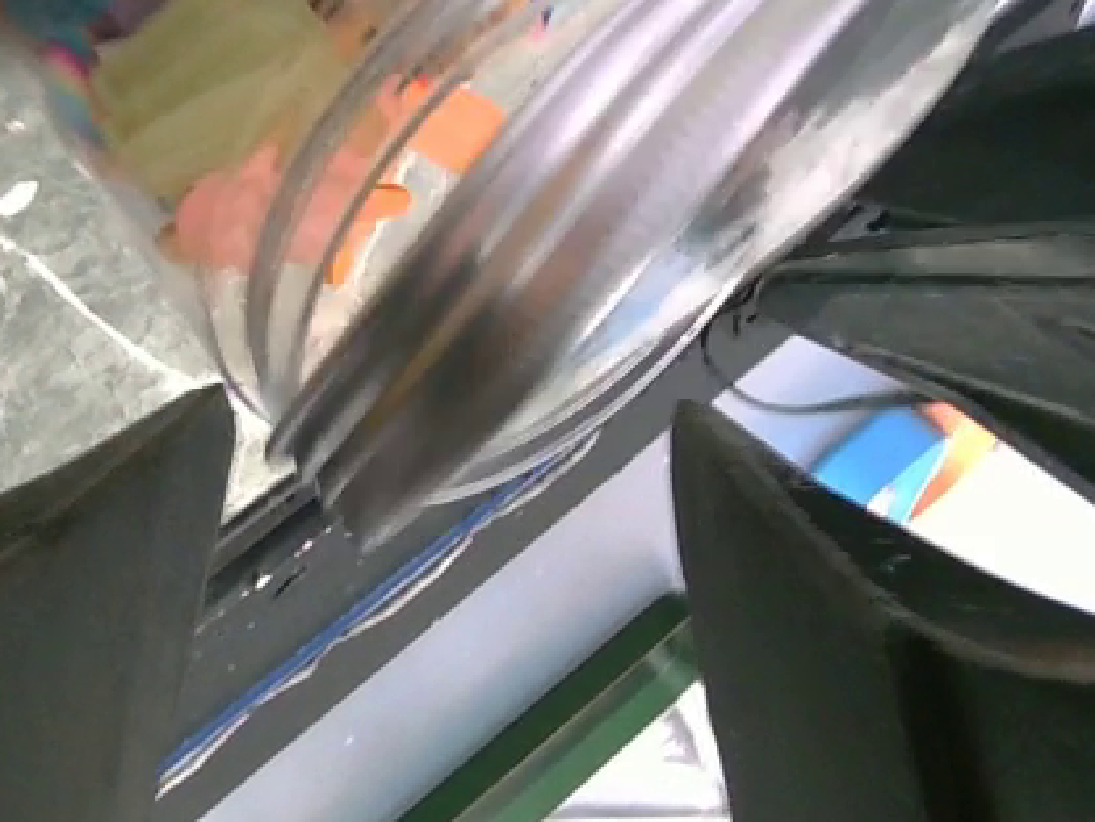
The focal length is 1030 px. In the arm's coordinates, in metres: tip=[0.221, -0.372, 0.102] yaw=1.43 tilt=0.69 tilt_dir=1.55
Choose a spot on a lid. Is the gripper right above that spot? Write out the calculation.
Lid: pixel (762, 74)
Spot straight below the gripper: (171, 125)
Offset right in the image: about 0.014 m
Offset up in the image: about 0.068 m
Image right, in the arm's axes = (cos(yaw), sin(yaw)) = (cos(1.43), sin(1.43)) = (0.140, 0.990)
Image up, in the arm's axes = (-sin(yaw), cos(yaw)) = (-0.990, 0.140)
Move = offset right * image right + offset up * image up = 0.014 * (0.140, 0.990) + 0.068 * (-0.990, 0.140) = (-0.065, 0.023) m
New position = tip + move = (0.221, -0.372) + (-0.065, 0.023) = (0.156, -0.349) m
Distance to move = sqrt((-0.065)^2 + 0.023^2) = 0.069 m
Lined up (within 0.02 m)? 0.069 >= 0.02, so no
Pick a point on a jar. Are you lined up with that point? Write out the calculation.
Jar: pixel (447, 93)
Spot straight below the gripper: (171, 125)
Offset right in the image: about -0.001 m
Offset up in the image: about 0.057 m
Image right, in the arm's axes = (cos(yaw), sin(yaw)) = (cos(1.43), sin(1.43)) = (0.140, 0.990)
Image up, in the arm's axes = (-sin(yaw), cos(yaw)) = (-0.990, 0.140)
Move = offset right * image right + offset up * image up = -0.001 * (0.140, 0.990) + 0.057 * (-0.990, 0.140) = (-0.057, 0.007) m
New position = tip + move = (0.221, -0.372) + (-0.057, 0.007) = (0.164, -0.365) m
Distance to move = sqrt((-0.057)^2 + 0.007^2) = 0.057 m
Lined up (within 0.02 m)? 0.057 >= 0.02, so no
